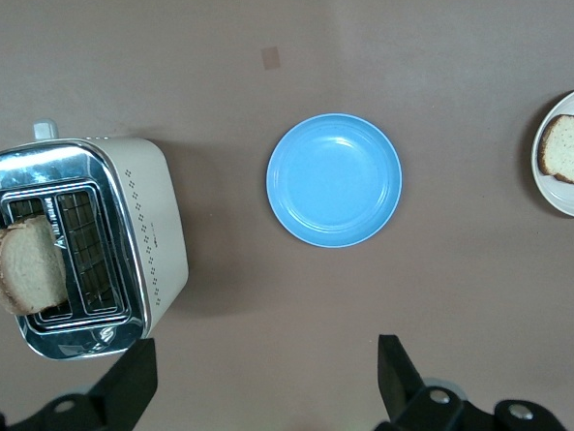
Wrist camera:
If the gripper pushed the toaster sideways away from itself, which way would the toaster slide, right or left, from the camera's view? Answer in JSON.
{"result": "left"}
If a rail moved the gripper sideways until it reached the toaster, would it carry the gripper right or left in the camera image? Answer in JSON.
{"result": "left"}
